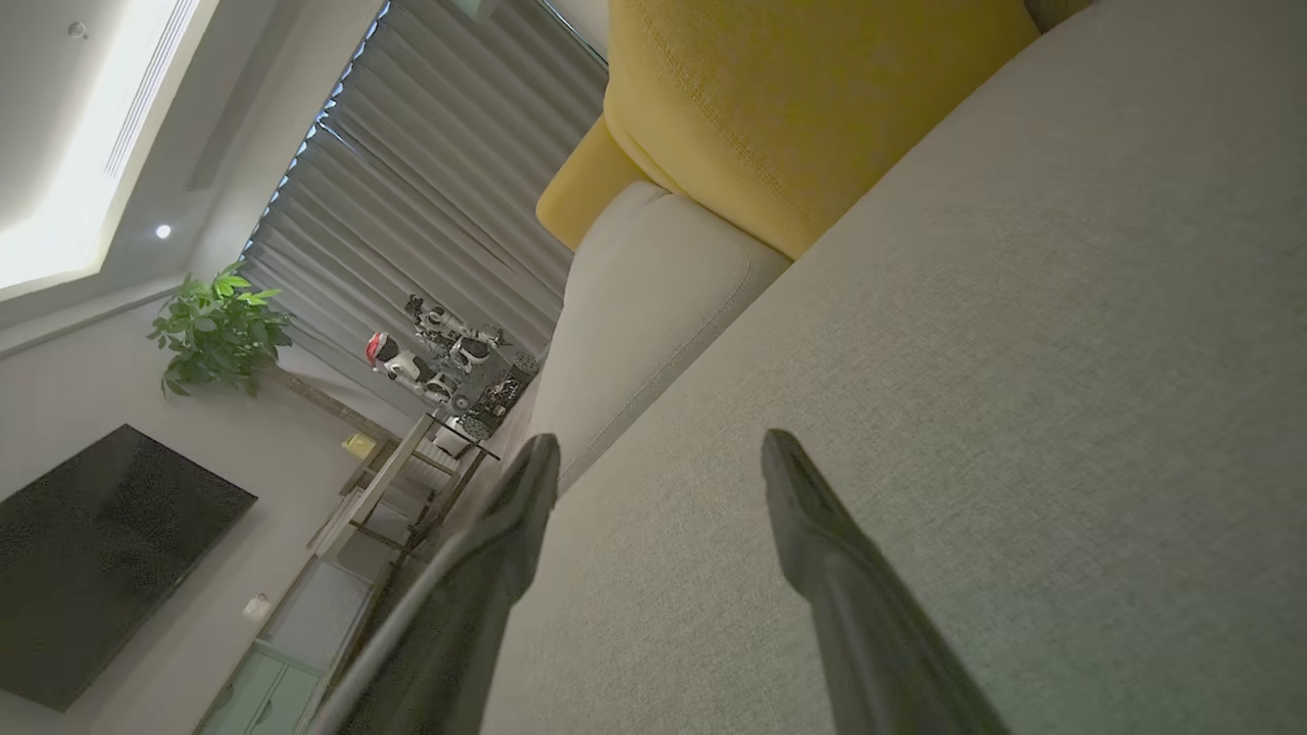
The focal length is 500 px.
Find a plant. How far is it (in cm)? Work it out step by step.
Pixel: (220, 328)
Edges: (219, 274), (220, 382)
Apparent size = sqrt((220 - 219)^2 + (382 - 274)^2) = 108 px
Real size ≈ 67.6 cm
Depth = focal length * real size / apparent size = 500 * 67.6 / 108 = 313.0 cm
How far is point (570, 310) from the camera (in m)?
1.400
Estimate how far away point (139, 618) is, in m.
1.963
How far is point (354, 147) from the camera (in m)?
3.344
